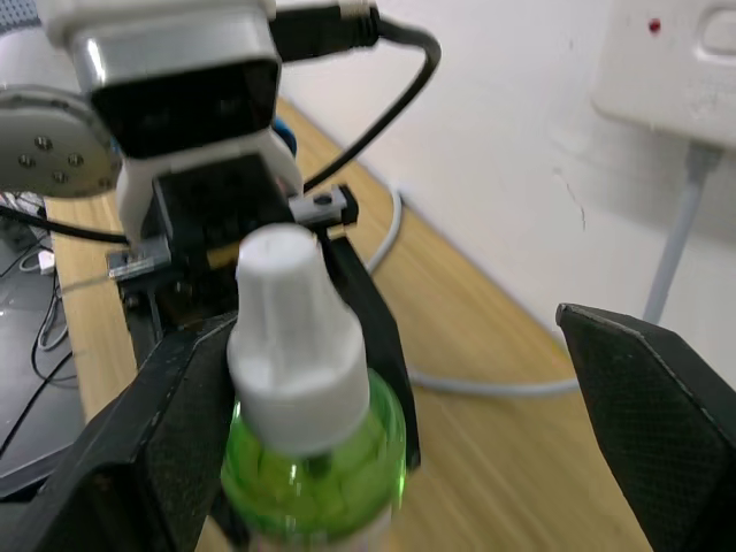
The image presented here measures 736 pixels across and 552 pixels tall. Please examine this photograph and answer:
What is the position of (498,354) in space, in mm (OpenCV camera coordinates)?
(89, 51, 304)

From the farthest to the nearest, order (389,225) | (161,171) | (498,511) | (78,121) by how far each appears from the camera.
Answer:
(389,225), (498,511), (78,121), (161,171)

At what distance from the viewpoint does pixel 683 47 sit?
15.2cm

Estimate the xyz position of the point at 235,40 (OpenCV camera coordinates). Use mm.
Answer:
(-29, -52, 98)

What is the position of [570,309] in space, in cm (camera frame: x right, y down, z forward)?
(4.5, 0.7, 9.9)

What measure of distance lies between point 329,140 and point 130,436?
1.587 ft

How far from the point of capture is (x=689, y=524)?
63mm

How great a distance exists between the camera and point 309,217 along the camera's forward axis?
0.484ft

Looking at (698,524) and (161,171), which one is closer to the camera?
(698,524)

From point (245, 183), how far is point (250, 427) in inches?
3.15

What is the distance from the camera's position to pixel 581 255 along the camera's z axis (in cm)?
27.0

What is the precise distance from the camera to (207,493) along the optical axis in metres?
0.072

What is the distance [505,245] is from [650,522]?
0.271 m

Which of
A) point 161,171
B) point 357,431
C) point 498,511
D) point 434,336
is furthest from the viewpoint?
point 434,336

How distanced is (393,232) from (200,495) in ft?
1.096

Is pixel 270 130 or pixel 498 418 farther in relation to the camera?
pixel 498 418

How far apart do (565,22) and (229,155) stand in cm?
18.1

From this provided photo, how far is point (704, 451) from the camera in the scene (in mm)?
61

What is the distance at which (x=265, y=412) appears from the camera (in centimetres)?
8.3

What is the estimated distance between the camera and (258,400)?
81 millimetres

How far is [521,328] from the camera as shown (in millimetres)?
319

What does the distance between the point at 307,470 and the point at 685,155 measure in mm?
204

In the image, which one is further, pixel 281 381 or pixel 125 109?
pixel 125 109
